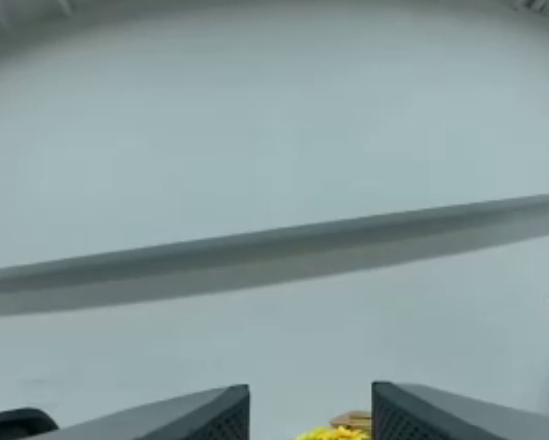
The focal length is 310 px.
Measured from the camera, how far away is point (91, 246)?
3.356 feet

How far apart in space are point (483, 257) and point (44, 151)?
190.6cm

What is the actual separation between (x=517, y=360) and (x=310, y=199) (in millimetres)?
1053

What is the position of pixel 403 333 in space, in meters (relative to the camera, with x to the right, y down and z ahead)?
(0.462, 0.414, 1.024)

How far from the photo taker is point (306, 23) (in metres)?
1.44

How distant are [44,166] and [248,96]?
898mm

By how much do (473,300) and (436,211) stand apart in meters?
0.39

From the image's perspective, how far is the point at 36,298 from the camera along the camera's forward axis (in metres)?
1.11

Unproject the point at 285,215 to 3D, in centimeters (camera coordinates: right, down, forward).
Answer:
(3.7, -1.4, 103.8)

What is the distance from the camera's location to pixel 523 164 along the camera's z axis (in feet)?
3.63

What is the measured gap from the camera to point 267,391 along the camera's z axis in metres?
0.98

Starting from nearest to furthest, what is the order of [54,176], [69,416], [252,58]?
1. [69,416]
2. [54,176]
3. [252,58]

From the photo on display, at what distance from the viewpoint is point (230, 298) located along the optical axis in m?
1.09

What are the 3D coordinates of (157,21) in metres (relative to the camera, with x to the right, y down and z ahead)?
(-0.638, -1.050, 1.484)

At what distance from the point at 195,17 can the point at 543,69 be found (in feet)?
6.62

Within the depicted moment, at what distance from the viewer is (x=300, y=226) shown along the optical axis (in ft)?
3.41

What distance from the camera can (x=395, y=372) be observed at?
97.7 cm

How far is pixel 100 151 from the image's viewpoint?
3.851 feet

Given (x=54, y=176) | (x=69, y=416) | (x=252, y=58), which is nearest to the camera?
(x=69, y=416)

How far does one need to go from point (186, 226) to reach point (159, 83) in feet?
2.31

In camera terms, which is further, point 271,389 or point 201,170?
point 201,170

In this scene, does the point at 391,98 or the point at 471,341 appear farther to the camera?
the point at 391,98

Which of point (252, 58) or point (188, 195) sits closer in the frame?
point (188, 195)
